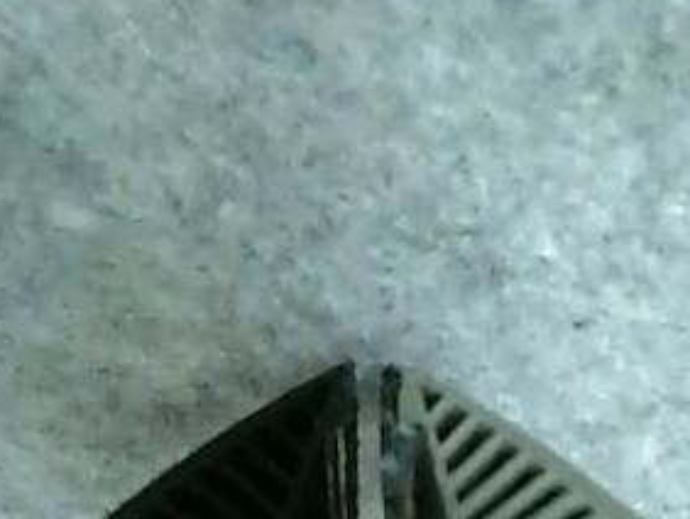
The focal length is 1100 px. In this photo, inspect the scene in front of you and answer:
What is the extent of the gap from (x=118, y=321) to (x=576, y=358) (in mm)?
52

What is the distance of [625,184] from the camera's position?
0.335ft

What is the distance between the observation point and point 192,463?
0.364 ft

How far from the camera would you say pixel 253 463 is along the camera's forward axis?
0.112 metres

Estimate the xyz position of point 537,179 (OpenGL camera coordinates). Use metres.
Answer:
(0.018, 0.008, -0.104)

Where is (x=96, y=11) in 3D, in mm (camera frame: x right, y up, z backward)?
(-23, 23, -105)

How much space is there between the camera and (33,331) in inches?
5.28

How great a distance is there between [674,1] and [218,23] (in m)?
0.041

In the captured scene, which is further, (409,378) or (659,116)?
(409,378)

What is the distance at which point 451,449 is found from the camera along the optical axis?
0.110 metres

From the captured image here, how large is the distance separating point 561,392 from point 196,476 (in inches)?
1.57

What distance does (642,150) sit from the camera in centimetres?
9.9

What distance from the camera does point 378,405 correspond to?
12.7cm

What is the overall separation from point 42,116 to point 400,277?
0.040 meters

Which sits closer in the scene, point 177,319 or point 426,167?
point 426,167

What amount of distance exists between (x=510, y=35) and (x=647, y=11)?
0.012m

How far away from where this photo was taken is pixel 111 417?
140 millimetres

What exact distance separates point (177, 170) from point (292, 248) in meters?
0.014

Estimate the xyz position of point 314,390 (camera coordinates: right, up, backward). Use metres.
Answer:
(-0.003, -0.014, -0.122)

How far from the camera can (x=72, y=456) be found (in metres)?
0.146

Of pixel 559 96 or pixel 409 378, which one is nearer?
pixel 559 96
